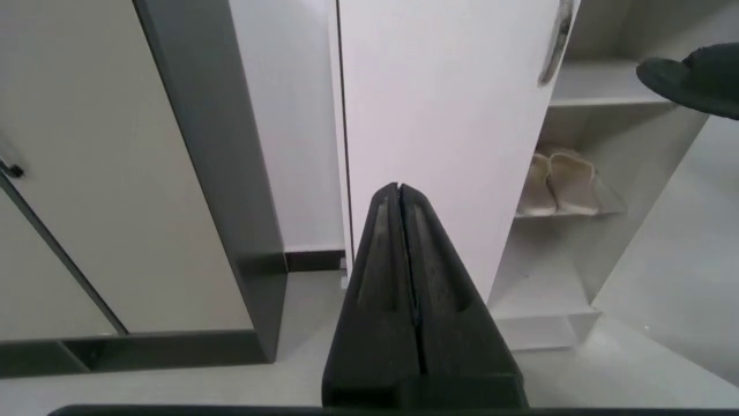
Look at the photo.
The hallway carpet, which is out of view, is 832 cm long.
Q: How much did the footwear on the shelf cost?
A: Can't tell from the photo
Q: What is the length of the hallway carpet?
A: 832 cm
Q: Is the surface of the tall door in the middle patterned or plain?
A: Plain, with no pattern
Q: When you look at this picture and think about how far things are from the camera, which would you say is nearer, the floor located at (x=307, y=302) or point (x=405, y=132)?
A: point (x=405, y=132)
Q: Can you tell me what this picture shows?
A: A dark gripper points toward pale cabinets, one of them open with a pair of light-coloured shoes on a shelf inside.
